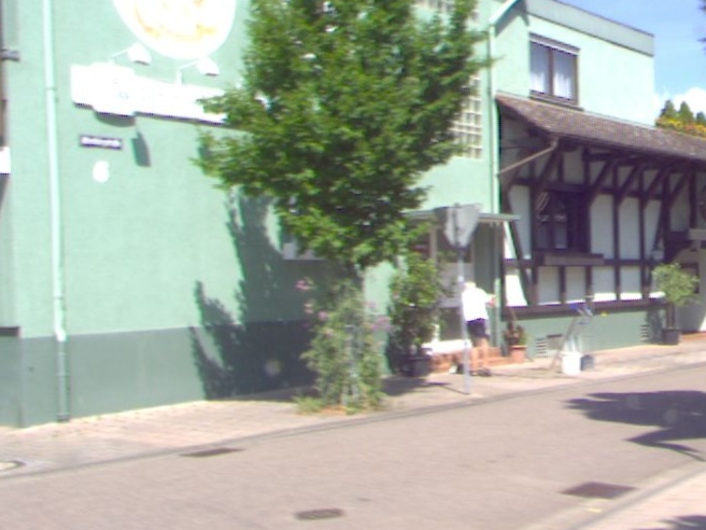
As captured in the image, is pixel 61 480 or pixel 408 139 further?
pixel 408 139

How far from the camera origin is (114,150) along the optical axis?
49.5 feet

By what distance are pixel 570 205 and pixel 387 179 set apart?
1440 cm

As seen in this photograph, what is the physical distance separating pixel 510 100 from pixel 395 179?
8.02 m

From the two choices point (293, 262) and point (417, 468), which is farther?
point (293, 262)

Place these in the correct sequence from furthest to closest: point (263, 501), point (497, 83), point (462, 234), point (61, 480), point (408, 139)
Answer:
point (497, 83) → point (462, 234) → point (408, 139) → point (61, 480) → point (263, 501)

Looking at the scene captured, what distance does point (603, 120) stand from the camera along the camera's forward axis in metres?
23.7

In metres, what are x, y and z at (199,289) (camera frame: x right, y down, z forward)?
(-2.09, 0.34, 15.94)

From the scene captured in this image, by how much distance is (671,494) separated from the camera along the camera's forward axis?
25.1ft

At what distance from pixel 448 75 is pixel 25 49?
516cm

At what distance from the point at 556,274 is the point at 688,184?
20.2 feet

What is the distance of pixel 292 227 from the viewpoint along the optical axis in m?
14.5

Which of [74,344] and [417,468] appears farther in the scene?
[74,344]

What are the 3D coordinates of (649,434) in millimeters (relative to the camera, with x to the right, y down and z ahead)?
(3048, 1701, 10611)

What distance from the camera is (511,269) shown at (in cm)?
2115

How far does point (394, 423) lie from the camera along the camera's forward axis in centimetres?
1307

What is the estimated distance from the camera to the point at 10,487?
1008cm

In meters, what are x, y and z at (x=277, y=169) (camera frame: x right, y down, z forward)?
(-0.89, -1.15, 13.97)

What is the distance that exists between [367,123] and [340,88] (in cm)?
61

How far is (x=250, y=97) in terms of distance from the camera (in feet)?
54.4

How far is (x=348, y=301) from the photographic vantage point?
14238 millimetres

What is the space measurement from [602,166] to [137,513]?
17494 millimetres

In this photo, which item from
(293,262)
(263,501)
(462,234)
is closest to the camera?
(263,501)
